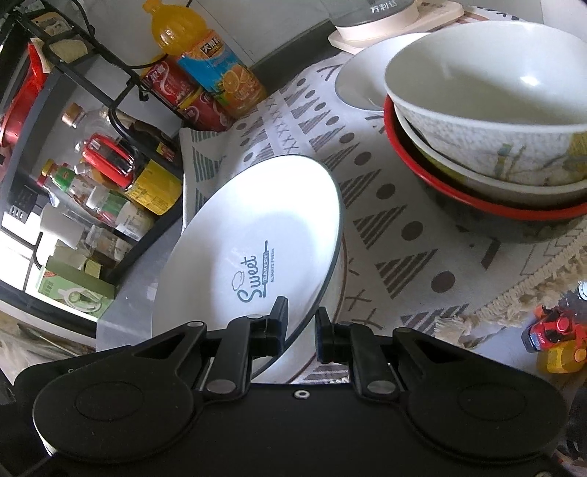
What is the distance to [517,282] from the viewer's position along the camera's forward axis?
0.452ft

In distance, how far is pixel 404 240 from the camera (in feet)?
0.636

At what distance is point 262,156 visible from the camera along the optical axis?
1.110ft

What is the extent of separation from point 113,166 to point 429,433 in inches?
16.57

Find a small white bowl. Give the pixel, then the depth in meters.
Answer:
(363, 81), 0.285 meters

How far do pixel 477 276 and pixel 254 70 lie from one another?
48.7 centimetres

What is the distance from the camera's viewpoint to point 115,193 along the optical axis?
380 millimetres

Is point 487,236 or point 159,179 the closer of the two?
point 487,236

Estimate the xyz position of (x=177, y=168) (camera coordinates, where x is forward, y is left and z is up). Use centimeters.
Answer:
(34.3, 17.2, 10.2)

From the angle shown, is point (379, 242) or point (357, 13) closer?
point (379, 242)

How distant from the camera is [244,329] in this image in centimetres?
8.7

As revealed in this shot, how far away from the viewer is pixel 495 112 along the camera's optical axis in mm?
145

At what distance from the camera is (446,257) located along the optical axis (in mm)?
171

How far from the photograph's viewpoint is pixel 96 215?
39.2 cm

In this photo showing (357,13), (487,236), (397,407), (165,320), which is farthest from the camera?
(357,13)

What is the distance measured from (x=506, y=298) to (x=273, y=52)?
519mm

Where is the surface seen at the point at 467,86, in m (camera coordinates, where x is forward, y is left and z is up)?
(0.146, -0.121, 0.113)

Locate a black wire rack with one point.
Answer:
(113, 118)

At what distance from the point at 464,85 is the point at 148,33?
1.612ft
